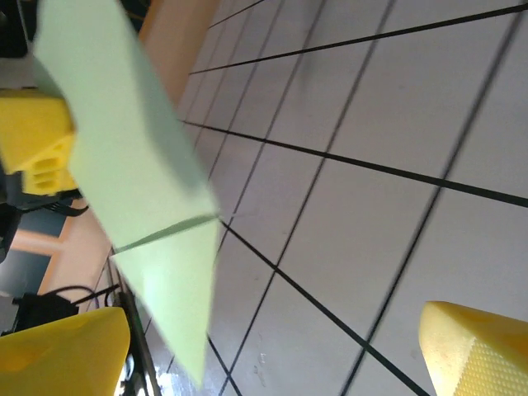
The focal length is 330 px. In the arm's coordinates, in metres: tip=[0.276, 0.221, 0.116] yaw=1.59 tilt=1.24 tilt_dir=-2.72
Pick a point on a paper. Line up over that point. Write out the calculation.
Paper: at (134, 168)
Going straight down, the gripper lands at: (447, 355)
Gap right in the image ≈ -0.032 m
Gap up in the image ≈ 0.058 m
Image right, in the arm's axes = (cos(yaw), sin(yaw)) = (cos(1.59), sin(1.59)) = (-0.019, 1.000)
Image up, in the arm's axes = (-sin(yaw), cos(yaw)) = (-1.000, -0.019)
Move = gap right × image right + gap up × image up = -0.032 × (-0.019, 1.000) + 0.058 × (-1.000, -0.019) = (-0.057, -0.033) m
Target = tip + move = (0.276, 0.221) + (-0.057, -0.033) = (0.219, 0.188) m
Distance to move = √((-0.057)² + (-0.033)²) = 0.066 m
Lined up before moving (within 0.02 m)? 0.066 ≥ 0.02, so no
